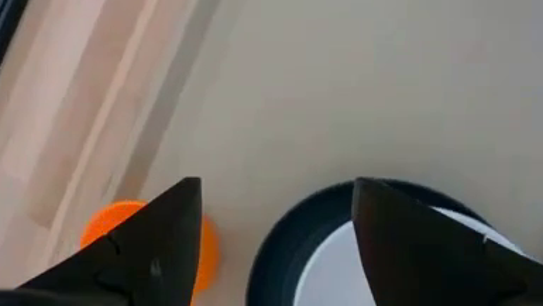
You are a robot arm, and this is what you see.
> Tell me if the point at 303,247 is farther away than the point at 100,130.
no
